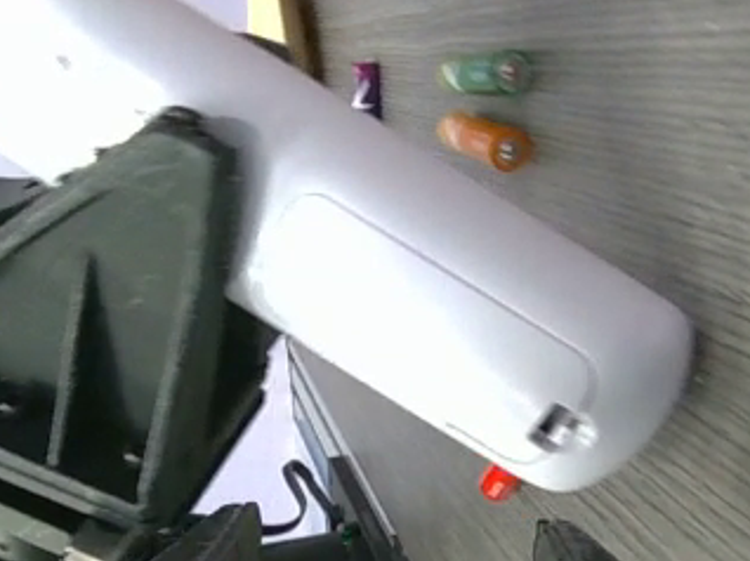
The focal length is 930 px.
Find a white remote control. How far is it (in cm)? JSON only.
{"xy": [378, 255], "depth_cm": 15.5}
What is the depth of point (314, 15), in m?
0.452
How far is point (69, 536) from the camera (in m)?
0.195
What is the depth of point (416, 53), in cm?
30.0
